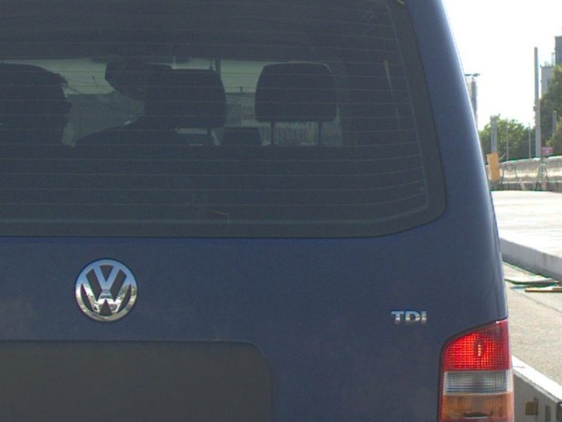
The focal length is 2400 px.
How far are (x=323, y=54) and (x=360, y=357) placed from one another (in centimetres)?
64

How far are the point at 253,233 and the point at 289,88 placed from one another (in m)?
0.32

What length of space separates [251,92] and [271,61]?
9 centimetres

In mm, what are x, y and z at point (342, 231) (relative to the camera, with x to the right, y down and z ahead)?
(129, 43, 5067)

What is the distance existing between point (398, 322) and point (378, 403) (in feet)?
0.57

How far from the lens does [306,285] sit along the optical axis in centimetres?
502

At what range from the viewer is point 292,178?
5.11 m

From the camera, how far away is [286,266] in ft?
16.5

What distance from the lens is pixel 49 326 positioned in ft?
16.4

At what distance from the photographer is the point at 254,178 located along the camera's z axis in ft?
16.6

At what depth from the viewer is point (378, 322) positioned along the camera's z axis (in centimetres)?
503

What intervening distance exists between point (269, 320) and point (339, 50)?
1.90ft

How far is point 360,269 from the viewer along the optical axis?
5.05 m

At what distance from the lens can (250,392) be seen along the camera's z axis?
5008 millimetres

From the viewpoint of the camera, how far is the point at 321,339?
5020mm

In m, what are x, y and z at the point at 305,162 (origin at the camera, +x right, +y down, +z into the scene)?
(0.05, -0.10, 5.09)

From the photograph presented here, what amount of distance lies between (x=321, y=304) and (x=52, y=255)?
0.58 meters

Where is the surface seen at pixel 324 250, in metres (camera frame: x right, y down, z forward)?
(0.09, 0.08, 5.04)
